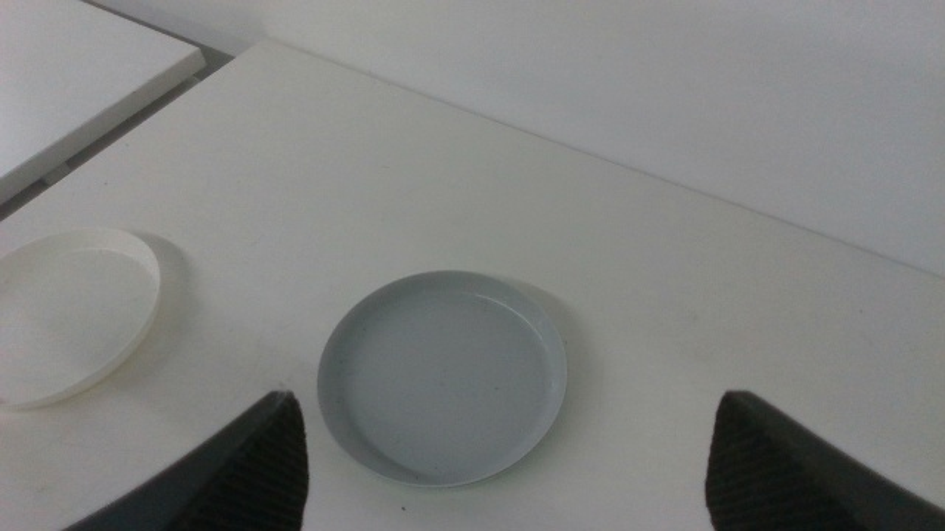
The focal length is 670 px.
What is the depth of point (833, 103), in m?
0.509
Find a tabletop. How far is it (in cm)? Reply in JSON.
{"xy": [709, 339], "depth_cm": 53.1}
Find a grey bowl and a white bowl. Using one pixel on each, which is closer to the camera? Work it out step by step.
Grey bowl: pixel (445, 375), depth ≈ 51.5 cm
White bowl: pixel (67, 313), depth ≈ 58.1 cm
Compare the depths: 51.5 < 58.1
Closer: grey bowl
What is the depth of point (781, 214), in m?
0.608
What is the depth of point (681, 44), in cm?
53.8
